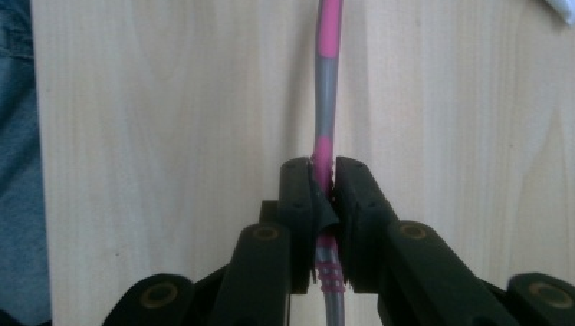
The z-distance from the camera to the pink toothbrush at (327, 76) is 9.9 centimeters.
Measured from the camera, the surface at (206, 191) is 15.9 centimeters away.
The image puts the surface at (292, 32) at a depth of 15.2 centimeters.
The range from the camera to the surface at (394, 303) is 6.5 centimeters.
Looking through the camera, the surface at (427, 155) is about 15.8 centimeters away.
